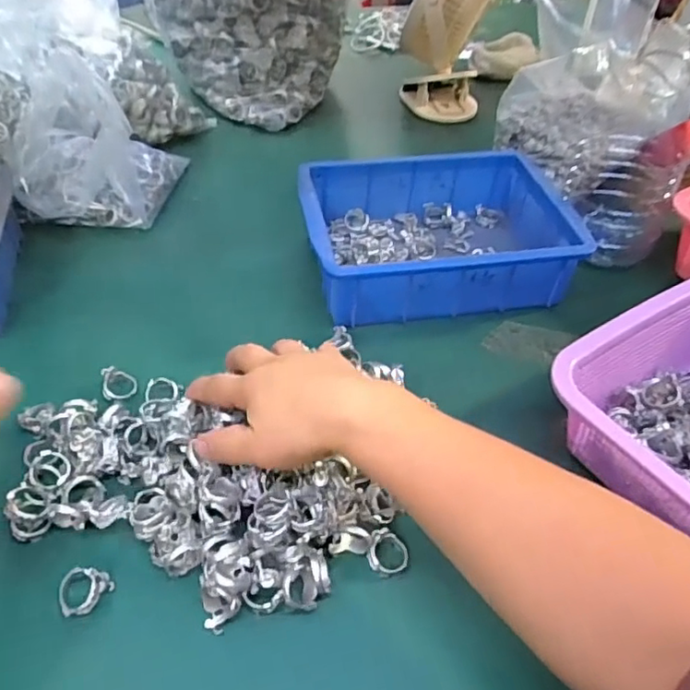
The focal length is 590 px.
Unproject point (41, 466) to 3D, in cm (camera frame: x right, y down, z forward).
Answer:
(-20.5, 8.2, 39.5)

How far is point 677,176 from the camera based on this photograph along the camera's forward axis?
1.763 feet

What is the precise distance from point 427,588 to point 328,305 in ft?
0.835

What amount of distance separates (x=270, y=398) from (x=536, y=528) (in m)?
0.162

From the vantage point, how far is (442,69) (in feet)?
2.577

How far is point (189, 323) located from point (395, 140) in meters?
0.418

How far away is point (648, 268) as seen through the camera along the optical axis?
0.576 metres

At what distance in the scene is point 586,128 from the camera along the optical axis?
0.596m

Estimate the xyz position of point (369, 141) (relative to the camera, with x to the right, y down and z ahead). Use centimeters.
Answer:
(3.3, -27.5, 79.5)

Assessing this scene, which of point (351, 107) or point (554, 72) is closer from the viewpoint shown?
point (554, 72)

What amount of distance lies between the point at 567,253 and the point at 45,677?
0.477m

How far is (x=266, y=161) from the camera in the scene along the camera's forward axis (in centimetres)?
68.7

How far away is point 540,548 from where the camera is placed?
26.2 cm

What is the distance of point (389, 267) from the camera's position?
493 millimetres

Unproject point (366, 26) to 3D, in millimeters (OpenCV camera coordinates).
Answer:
(37, -542, 998)

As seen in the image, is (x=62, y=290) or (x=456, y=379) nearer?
(x=456, y=379)

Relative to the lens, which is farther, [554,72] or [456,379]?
[554,72]

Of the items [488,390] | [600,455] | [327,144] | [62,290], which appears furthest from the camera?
[327,144]

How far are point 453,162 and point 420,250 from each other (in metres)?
0.098

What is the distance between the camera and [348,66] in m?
0.924

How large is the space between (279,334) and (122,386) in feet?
0.446

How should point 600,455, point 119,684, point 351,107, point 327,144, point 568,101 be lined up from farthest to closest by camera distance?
1. point 351,107
2. point 327,144
3. point 568,101
4. point 600,455
5. point 119,684

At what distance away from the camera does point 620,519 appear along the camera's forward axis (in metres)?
0.265
